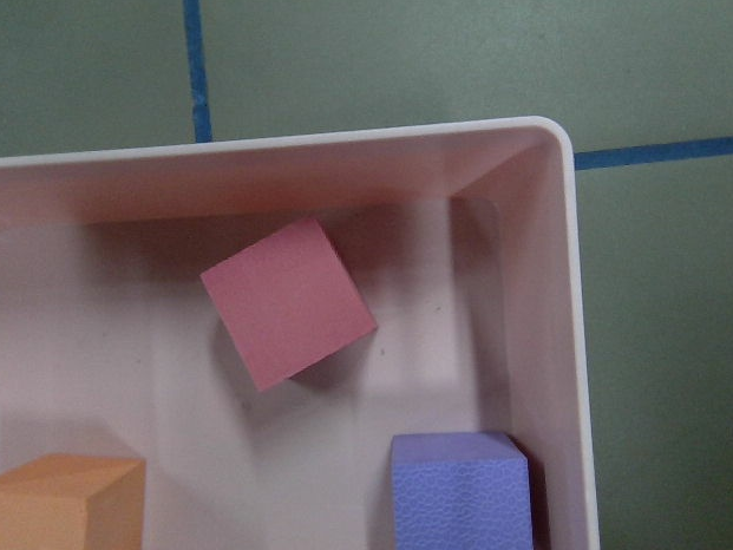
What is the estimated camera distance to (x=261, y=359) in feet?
0.83

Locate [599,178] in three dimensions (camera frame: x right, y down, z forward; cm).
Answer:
(13.1, -5.4, 30.8)

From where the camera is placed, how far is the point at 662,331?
301 mm

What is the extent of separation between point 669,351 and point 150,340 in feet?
0.96

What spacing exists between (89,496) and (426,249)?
21.1 cm

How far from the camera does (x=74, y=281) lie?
1.056ft

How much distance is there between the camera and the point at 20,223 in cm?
31.7

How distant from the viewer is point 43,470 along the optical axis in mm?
290

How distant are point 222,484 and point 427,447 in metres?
0.12

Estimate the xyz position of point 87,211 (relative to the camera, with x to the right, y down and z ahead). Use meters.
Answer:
(-0.151, -0.034, 0.297)

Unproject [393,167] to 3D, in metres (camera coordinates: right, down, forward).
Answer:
(0.012, -0.049, 0.249)

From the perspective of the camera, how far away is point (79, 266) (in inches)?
12.68

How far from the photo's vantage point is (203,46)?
328mm

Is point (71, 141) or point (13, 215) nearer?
point (13, 215)

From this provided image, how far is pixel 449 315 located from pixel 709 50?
212mm

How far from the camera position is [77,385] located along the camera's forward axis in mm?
319

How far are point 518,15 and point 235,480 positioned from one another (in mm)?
313

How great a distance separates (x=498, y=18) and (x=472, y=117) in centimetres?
6.1

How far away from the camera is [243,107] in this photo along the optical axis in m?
0.32

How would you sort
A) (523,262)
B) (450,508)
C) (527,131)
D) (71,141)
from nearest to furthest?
(527,131)
(450,508)
(523,262)
(71,141)

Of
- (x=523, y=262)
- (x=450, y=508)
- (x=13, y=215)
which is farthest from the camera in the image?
(x=13, y=215)

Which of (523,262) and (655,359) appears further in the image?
(655,359)

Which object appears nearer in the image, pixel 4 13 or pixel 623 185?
pixel 623 185
